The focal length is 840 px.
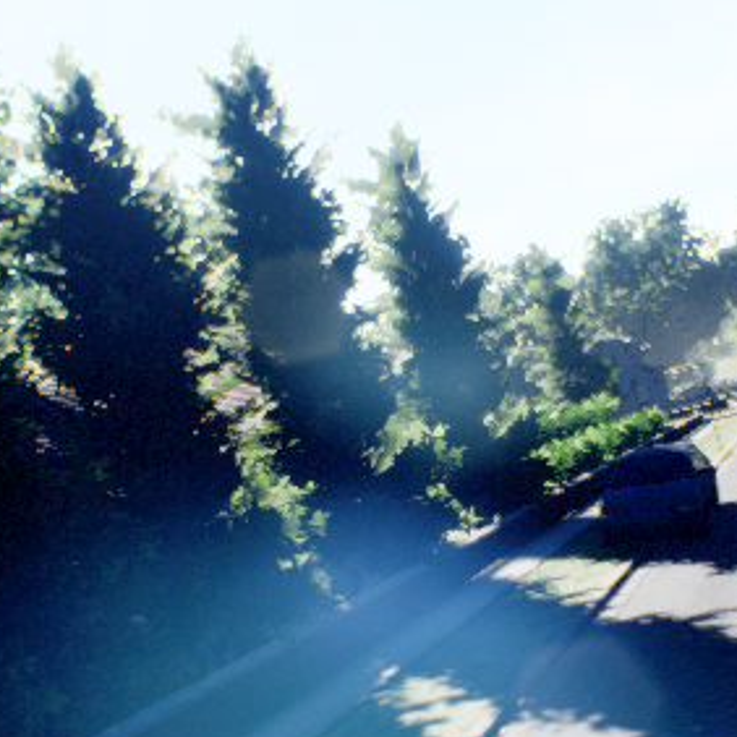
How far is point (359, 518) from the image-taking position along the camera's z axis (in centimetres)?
1462

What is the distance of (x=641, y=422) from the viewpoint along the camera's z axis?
37.1 m

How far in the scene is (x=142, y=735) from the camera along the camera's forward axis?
8463mm

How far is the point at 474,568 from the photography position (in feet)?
53.8

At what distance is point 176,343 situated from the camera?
12236mm

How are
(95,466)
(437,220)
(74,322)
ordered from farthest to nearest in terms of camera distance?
(437,220) > (74,322) > (95,466)

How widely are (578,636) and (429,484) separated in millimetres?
5784

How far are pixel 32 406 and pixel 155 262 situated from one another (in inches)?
294

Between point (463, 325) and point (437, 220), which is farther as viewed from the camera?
point (437, 220)

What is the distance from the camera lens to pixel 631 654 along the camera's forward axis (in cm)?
901

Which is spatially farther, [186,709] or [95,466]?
[186,709]

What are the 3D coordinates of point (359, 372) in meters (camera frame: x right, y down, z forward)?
(-0.14, 0.17, 15.86)

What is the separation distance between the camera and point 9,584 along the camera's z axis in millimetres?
8059

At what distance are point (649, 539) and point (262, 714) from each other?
797cm

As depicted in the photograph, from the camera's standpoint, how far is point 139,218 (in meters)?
12.3

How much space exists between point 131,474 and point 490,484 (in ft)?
36.6

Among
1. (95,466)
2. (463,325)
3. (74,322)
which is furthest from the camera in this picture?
(463,325)

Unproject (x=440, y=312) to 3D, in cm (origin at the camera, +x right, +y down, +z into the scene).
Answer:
(181, -125, 2082)

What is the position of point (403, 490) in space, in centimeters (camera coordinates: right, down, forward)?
(68, 233, 1538)

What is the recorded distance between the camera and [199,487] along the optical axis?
39.3ft

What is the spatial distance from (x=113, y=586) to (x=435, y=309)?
45.4 feet

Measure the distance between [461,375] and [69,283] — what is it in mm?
11751
